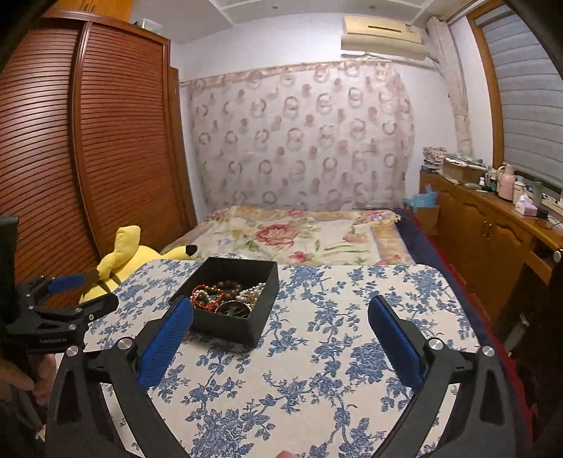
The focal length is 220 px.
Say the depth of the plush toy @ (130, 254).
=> 648 mm
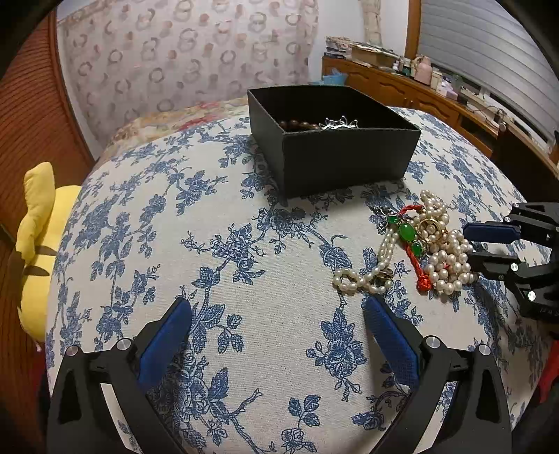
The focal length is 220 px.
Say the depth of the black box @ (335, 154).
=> 142 mm
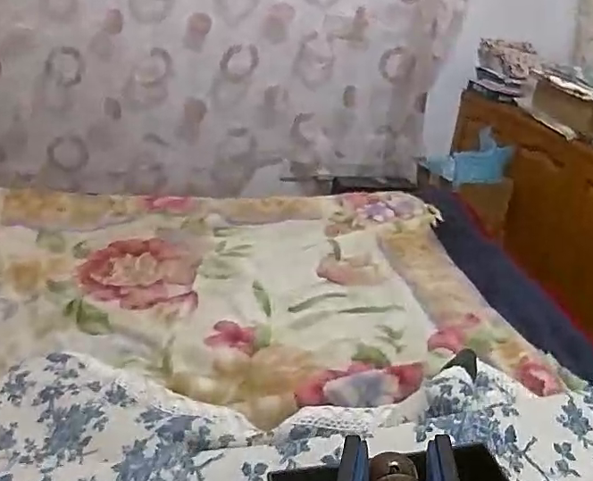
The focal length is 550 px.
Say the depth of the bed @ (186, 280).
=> 1085 mm
